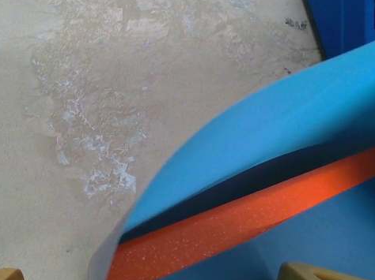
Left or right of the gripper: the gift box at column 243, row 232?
Right
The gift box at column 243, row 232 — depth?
10.2 cm
